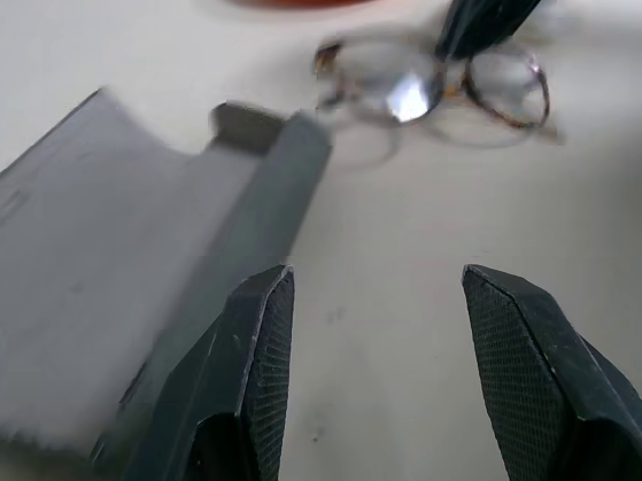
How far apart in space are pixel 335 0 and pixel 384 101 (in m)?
0.150

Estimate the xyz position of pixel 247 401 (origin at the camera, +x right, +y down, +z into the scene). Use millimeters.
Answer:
(-10, 22, 63)

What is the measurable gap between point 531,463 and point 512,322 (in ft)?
0.071

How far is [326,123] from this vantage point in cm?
23.9

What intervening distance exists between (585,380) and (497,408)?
0.024 metres

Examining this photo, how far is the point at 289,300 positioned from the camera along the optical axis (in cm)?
10.5

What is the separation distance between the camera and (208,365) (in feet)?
0.217

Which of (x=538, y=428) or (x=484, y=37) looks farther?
(x=484, y=37)

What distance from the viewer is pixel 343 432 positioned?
0.410ft

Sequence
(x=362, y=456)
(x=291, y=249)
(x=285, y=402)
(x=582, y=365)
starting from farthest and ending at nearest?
(x=291, y=249)
(x=362, y=456)
(x=285, y=402)
(x=582, y=365)

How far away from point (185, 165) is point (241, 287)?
0.143 m

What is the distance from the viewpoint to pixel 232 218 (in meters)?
0.166

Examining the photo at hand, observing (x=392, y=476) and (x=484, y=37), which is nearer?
(x=392, y=476)

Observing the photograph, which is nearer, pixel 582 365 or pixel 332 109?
pixel 582 365

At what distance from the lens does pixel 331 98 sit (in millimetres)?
254

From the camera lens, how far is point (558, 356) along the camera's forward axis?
6.4 cm

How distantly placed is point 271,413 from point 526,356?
41 mm

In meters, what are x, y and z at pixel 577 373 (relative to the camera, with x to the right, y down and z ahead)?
(0.036, 0.019, 0.062)

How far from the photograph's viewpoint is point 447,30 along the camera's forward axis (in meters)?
0.271

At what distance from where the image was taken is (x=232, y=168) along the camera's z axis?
0.212m

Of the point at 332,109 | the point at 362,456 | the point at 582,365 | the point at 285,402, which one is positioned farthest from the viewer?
the point at 332,109

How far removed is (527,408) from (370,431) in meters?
0.064

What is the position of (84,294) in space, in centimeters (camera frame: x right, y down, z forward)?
(-8.3, 1.9, 16.0)
